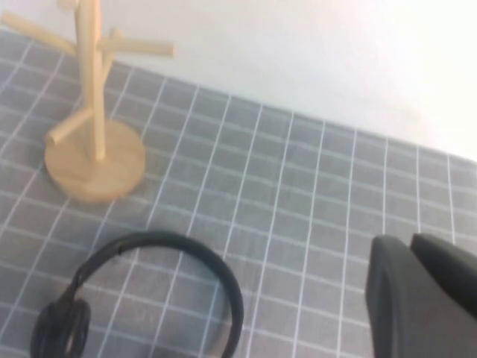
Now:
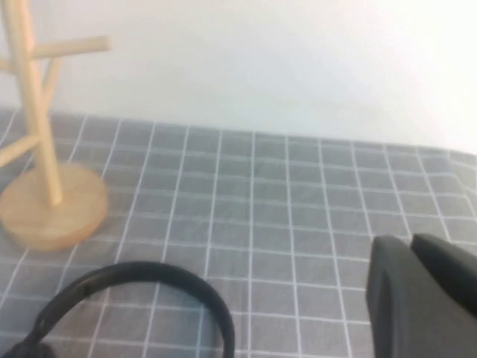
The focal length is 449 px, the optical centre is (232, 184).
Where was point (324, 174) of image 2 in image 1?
[353, 169]
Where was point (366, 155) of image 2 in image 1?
[397, 156]
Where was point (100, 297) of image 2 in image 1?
[131, 256]
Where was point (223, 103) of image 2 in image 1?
[269, 79]
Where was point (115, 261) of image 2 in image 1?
[146, 225]
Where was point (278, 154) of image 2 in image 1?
[312, 141]
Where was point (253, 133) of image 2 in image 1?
[292, 113]
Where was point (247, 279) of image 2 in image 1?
[261, 262]
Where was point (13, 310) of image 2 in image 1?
[53, 255]
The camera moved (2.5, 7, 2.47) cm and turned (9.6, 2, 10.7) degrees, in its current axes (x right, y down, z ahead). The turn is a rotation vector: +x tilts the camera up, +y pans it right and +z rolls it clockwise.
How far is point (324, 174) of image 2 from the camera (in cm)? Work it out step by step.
Same point in image 1: (353, 169)
Lens distortion: small
Without the rotation = (353, 169) rotated by (-9.6, -2, -10.7) degrees = (339, 223)
Parallax in y = 223 - 174 = 49 px
Pixels from centre = 223 - 184 = 39 px
Depth = (focal length × move down - pixels from centre × move ahead) / parallax = (449 × 7 - 39 × 2.47) / 49 = (3143 - 96.33) / 49 = 3046.67 / 49 = 62.2 cm
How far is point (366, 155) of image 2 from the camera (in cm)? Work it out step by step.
Same point in image 1: (397, 156)
Lens distortion: small
Without the rotation = (397, 156) rotated by (-9.6, -2, -10.7) degrees = (378, 202)
Parallax in y = 202 - 155 = 47 px
Pixels from centre = 202 - 184 = 18 px
Depth = (focal length × move down - pixels from centre × move ahead) / parallax = (449 × 7 - 18 × 2.47) / 47 = (3143 - 44.46) / 47 = 3098.54 / 47 = 65.9 cm
